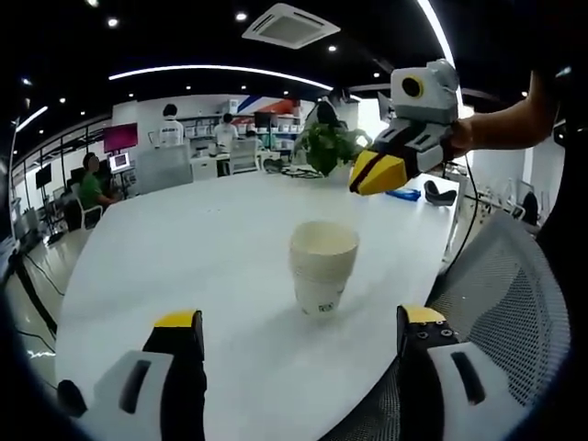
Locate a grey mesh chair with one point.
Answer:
[496, 275]

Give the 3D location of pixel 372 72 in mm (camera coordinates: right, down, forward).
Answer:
(1868, -3724, 3591)

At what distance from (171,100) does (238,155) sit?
10.416ft

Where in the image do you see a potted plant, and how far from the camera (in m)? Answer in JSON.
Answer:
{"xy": [327, 145], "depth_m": 0.773}

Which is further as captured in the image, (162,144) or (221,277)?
(162,144)

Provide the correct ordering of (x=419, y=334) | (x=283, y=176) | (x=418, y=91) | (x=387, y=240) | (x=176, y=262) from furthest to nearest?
(x=283, y=176), (x=387, y=240), (x=176, y=262), (x=418, y=91), (x=419, y=334)

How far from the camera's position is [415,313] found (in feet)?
0.279

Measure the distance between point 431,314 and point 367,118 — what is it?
6.473m

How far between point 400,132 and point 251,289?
0.297 meters

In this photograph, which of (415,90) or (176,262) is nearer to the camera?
(415,90)

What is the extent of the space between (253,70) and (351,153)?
384.1 centimetres

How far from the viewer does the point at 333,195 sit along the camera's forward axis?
2.478 feet

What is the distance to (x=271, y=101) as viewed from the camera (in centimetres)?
556.3

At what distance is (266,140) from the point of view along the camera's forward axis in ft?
13.324

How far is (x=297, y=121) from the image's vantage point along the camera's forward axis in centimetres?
570.7

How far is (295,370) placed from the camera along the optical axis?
163mm

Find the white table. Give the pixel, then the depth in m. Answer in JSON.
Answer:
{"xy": [184, 247], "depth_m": 0.385}

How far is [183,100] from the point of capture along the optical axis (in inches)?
147.35

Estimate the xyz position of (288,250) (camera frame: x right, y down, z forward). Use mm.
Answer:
(-21, 62, 391)

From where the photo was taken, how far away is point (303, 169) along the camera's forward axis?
129.6 centimetres
